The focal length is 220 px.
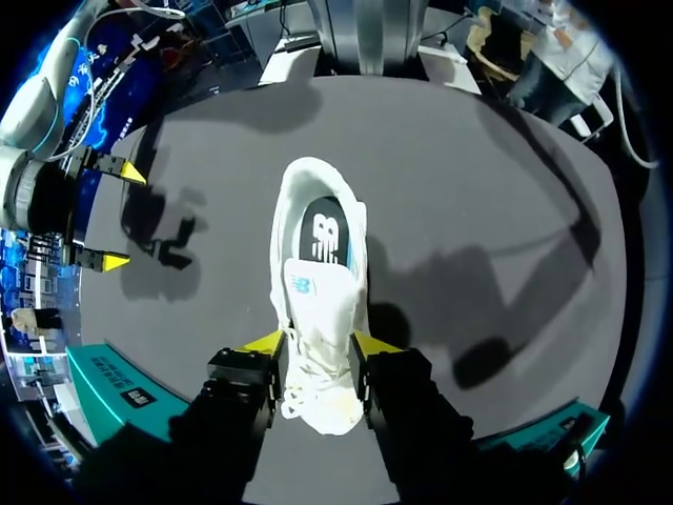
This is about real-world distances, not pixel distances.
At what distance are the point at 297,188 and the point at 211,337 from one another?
0.246 m

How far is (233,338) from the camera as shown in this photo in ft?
0.894

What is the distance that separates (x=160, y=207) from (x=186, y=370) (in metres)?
0.300

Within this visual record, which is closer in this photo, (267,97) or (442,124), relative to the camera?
(442,124)

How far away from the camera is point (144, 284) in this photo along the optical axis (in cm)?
31.2

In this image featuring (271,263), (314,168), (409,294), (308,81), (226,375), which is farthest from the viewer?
(308,81)

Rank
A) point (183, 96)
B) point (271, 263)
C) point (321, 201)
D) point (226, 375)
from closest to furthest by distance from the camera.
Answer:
point (226, 375), point (271, 263), point (321, 201), point (183, 96)

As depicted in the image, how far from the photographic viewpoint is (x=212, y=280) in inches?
11.44

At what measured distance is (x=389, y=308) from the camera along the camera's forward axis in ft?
0.826

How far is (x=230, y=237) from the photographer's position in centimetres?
29.7

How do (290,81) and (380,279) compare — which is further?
(290,81)

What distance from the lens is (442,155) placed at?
272mm

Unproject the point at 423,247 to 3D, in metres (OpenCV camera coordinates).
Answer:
(0.116, -0.005, 0.257)

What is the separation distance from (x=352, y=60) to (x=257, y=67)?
1.514 metres

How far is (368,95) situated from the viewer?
0.305 metres

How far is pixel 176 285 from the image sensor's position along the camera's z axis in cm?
29.9

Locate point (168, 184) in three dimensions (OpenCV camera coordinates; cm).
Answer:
(-31.1, -13.0, 33.7)

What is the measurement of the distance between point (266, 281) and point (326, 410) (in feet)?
0.569

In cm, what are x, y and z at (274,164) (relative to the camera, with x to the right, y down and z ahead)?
(-8.0, -12.9, 30.5)

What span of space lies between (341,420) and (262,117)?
45.3 cm

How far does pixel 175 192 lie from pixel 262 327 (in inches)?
11.61

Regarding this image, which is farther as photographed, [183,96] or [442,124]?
[183,96]

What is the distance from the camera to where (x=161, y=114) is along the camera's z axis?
58.67 inches
